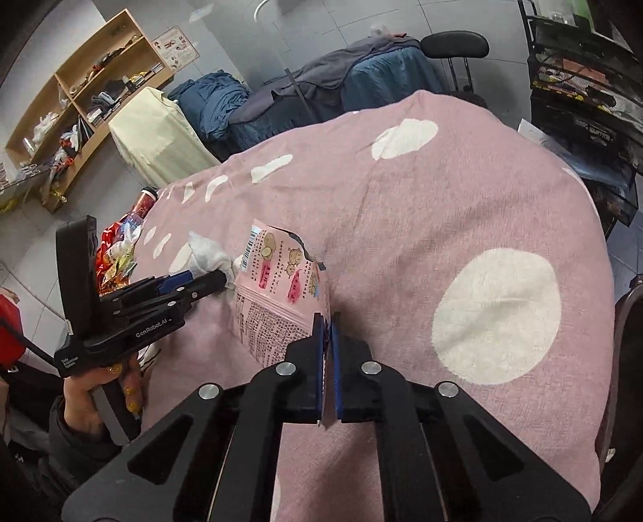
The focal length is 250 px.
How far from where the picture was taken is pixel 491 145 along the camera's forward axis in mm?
147

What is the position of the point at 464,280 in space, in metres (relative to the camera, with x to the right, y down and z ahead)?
(0.071, 0.010, 0.112)

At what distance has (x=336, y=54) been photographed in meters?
0.697

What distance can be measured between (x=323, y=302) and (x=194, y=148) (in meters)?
1.609

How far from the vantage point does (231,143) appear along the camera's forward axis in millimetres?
1645

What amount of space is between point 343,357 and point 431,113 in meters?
0.236

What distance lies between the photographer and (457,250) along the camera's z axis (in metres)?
0.121

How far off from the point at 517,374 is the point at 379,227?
0.123 meters

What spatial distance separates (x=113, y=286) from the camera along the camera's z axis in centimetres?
47.4

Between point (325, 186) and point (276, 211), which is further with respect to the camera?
point (276, 211)

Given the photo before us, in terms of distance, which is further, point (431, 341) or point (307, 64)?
point (307, 64)

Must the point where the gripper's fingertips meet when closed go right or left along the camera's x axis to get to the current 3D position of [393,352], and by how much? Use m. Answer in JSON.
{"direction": "right", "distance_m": 0.035}

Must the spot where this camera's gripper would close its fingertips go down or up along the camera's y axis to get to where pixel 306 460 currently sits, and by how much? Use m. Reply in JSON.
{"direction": "down", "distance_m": 0.081}

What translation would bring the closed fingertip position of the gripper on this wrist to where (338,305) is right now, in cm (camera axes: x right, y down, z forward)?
(0.8, -0.6, 3.5)

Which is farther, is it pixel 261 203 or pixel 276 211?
pixel 261 203

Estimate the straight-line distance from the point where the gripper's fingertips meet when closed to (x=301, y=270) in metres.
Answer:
0.039

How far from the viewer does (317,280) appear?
142mm

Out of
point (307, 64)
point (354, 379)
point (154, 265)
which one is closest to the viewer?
point (354, 379)

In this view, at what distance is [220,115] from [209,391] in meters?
1.967

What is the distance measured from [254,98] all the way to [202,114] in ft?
2.169

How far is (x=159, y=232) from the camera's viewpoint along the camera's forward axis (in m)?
0.547

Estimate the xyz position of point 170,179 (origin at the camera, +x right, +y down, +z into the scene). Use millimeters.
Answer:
(-995, -513, 1298)

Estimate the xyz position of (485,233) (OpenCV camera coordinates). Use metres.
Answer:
(0.088, -0.015, 0.115)

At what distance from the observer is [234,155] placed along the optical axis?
0.469 m

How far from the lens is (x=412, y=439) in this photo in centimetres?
4.8

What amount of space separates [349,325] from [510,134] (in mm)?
212

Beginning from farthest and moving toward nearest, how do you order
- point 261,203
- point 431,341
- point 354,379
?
point 261,203
point 431,341
point 354,379
